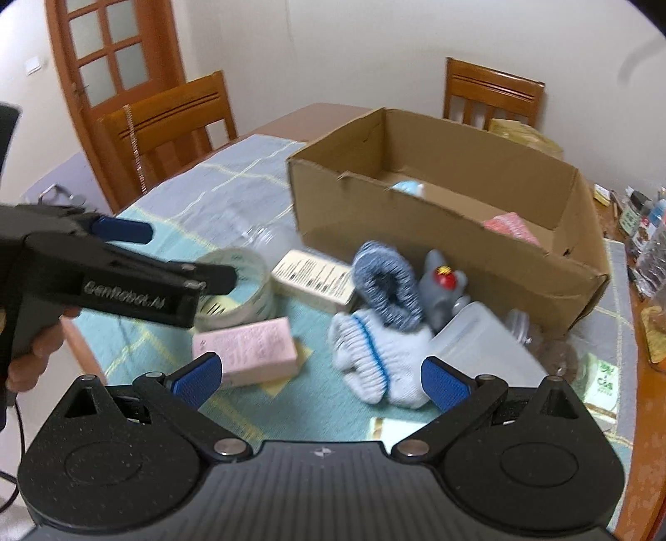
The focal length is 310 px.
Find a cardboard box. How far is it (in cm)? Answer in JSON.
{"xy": [437, 233], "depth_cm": 21.8}
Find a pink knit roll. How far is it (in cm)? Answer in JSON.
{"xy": [510, 225], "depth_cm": 29.6}
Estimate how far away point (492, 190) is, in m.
0.365
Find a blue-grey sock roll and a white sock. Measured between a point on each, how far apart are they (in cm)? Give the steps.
Blue-grey sock roll: at (387, 287), depth ≈ 20.6 cm
White sock: at (375, 358), depth ≈ 20.3 cm
Difference in the image plane ≈ 4.9 cm
Depth difference = 20.6 − 20.3 = 0.3 cm
Distance = √(difference in the image plane² + depth difference²) = √(4.9² + 0.3²) = 4.9 cm
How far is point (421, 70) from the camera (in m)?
0.989
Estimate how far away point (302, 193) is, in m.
0.282
